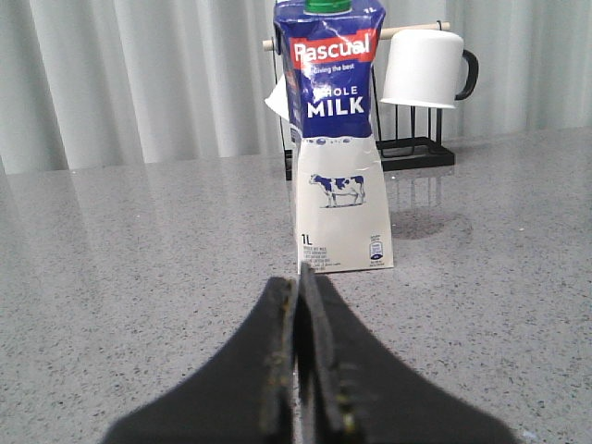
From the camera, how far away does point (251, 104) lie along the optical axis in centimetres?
77.8

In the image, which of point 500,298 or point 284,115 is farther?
point 284,115

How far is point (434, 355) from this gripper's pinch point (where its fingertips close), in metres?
0.169

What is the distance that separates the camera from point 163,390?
24.9 centimetres

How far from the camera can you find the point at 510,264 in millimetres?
349

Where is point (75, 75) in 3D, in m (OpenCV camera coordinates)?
(-0.357, -0.207, 0.743)

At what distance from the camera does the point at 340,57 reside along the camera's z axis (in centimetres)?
29.1

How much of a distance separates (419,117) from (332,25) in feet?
1.657

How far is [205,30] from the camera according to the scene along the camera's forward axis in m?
0.722

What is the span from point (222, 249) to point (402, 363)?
35.7 centimetres

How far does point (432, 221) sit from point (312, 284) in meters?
0.355

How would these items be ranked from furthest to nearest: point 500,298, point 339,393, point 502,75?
point 502,75, point 500,298, point 339,393

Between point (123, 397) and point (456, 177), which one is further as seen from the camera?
point (456, 177)

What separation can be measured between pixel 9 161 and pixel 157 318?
2.035ft

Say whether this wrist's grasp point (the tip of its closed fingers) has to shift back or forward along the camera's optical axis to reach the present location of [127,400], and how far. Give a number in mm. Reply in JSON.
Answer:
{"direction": "forward", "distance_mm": 128}

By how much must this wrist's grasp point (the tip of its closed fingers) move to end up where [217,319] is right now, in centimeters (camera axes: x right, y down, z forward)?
(-5.3, 4.6, 19.4)

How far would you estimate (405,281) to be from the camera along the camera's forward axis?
33.6 centimetres

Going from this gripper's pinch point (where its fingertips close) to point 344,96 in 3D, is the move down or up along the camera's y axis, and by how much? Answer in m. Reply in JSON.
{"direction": "up", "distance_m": 0.102}

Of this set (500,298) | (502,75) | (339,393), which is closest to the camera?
(339,393)

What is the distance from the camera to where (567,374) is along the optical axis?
0.236m

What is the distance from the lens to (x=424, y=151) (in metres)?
0.670

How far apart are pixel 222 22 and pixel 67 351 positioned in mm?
571

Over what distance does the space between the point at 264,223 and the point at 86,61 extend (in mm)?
479

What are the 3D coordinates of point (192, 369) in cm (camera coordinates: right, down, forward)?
(-6.0, 9.5, 26.4)

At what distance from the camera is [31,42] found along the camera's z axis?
0.735 meters

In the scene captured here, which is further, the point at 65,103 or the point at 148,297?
the point at 65,103

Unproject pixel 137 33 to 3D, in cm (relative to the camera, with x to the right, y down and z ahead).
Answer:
(-25.0, -26.6, 72.2)
